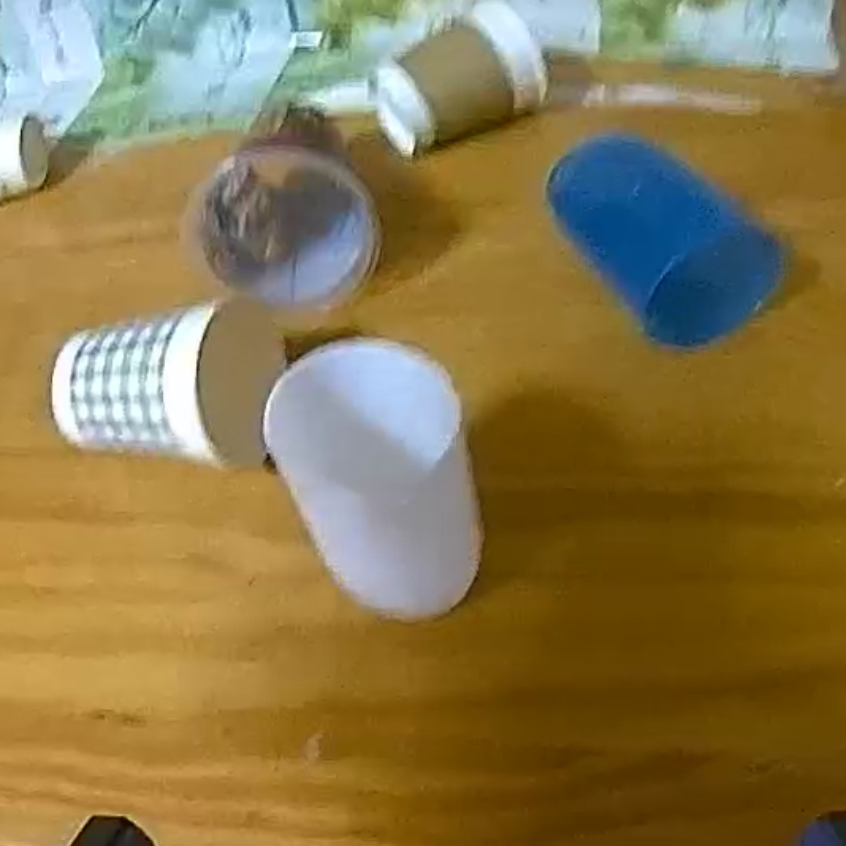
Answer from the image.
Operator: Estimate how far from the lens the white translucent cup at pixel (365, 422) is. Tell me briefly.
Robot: The depth of the white translucent cup at pixel (365, 422) is 32.3 cm.
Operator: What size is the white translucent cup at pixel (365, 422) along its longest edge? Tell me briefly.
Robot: In real life, the white translucent cup at pixel (365, 422) is about 10.4 cm long.
